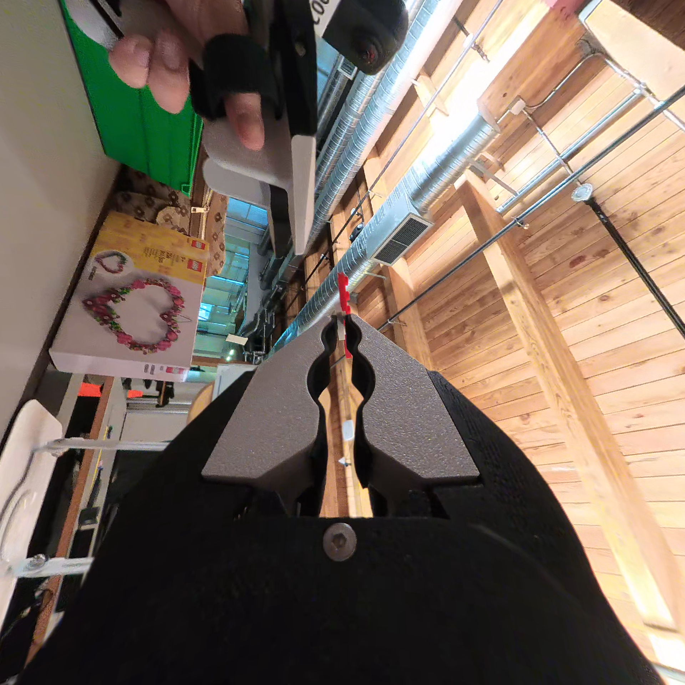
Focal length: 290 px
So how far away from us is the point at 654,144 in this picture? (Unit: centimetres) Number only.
191.7
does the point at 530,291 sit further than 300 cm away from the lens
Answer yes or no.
No
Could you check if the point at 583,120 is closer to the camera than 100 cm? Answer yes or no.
No
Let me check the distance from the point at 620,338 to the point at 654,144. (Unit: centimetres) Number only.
131.3
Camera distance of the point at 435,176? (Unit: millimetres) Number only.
2536
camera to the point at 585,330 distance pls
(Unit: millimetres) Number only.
2100
